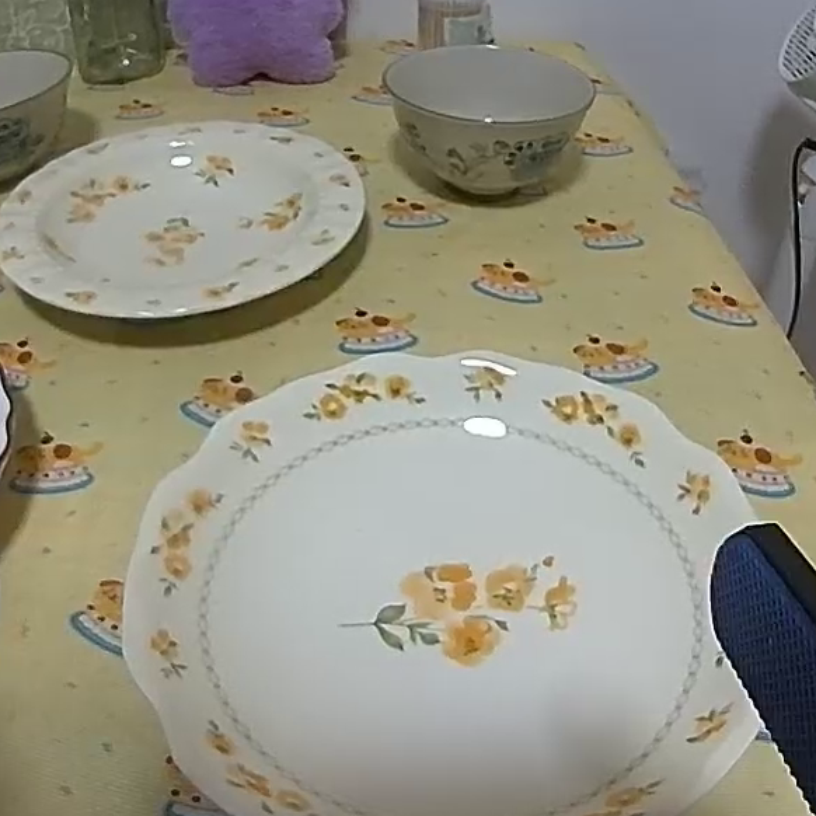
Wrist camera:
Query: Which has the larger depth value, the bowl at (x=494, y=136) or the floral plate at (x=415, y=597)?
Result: the bowl
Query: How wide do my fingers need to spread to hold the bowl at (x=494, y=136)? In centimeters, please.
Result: 10.5cm
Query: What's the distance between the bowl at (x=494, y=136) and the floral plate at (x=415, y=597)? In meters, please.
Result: 0.264m
